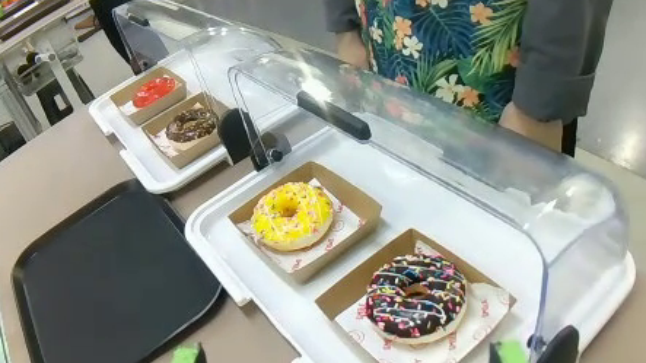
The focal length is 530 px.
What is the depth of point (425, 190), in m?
0.616
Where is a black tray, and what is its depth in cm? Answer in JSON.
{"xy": [111, 283], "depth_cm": 64.1}
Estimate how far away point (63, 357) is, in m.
0.564
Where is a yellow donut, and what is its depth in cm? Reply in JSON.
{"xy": [292, 217], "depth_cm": 59.9}
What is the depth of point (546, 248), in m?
0.319
